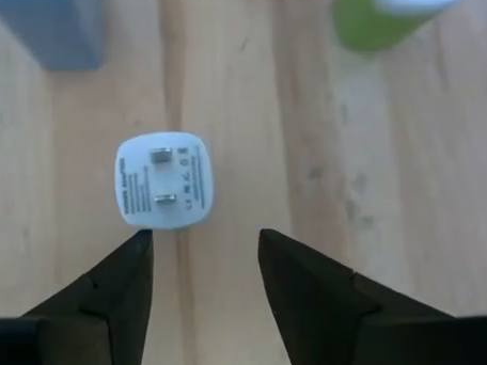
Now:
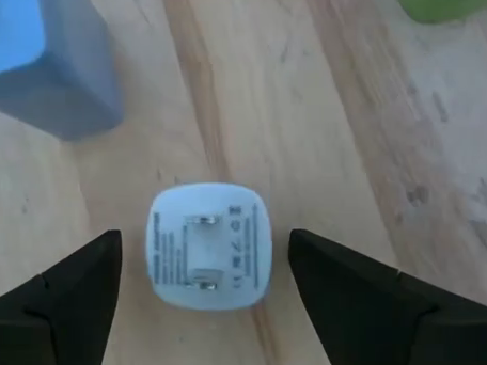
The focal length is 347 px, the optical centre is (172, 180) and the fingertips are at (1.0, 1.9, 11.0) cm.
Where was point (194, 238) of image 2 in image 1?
[153, 174]
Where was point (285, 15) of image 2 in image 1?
[251, 15]
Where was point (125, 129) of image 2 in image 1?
[103, 74]
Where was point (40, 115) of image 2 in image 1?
[36, 39]
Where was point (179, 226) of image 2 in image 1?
[142, 167]
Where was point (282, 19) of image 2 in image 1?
[248, 18]
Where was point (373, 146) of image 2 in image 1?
[293, 132]
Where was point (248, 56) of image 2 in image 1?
[215, 39]
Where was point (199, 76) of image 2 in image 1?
[173, 45]
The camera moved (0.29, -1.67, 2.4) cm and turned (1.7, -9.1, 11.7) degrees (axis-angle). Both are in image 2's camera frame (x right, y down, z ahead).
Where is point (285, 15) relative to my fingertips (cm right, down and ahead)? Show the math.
Match in image 1: (251, 15)
Lens distortion: small
Without the rotation = (251, 15) rotated by (-1.7, 9.1, -11.7) degrees = (274, 2)
Parallax in y = 2 - 15 = -13 px
Pixels from centre = 2 - 180 = -178 px
Depth = (focal length * move down - pixels from centre * move ahead) / parallax = (347 * (-1.67) - (-178) * 2.4) / (-13) = (-579.49 - (-427.2)) / (-13) = -152.29 / (-13) = 11.7 cm
Right of the camera = (x - centre x) * depth / focal length = (285 - 172) * 11.7 / 347 = 3.8 cm
Down from the camera = (y - centre y) * depth / focal length = (15 - 180) * 11.7 / 347 = -5.6 cm
Offset = (right, down, depth) - fingertips = (3.8, -5.6, 11.7) - (1.0, 1.9, 11.0) = (2.8, -7.5, 0.7) cm
Is that point where the fingertips would close? no
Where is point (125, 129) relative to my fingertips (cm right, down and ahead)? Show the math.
Match in image 1: (103, 74)
Lens distortion: small
Without the rotation = (103, 74) rotated by (-1.7, 9.1, -11.7) degrees = (141, 98)
Parallax in y = 98 - 129 = -31 px
Pixels from centre = 98 - 180 = -82 px
Depth = (focal length * move down - pixels from centre * move ahead) / parallax = (347 * (-1.67) - (-82) * 2.4) / (-31) = (-579.49 - (-196.8)) / (-31) = -382.69 / (-31) = 12.3 cm
Right of the camera = (x - centre x) * depth / focal length = (125 - 172) * 12.3 / 347 = -1.7 cm
Down from the camera = (y - centre y) * depth / focal length = (129 - 180) * 12.3 / 347 = -1.8 cm
Offset = (right, down, depth) - fingertips = (-1.7, -1.8, 12.3) - (1.0, 1.9, 11.0) = (-2.7, -3.7, 1.3) cm
Is that point where the fingertips would close? no
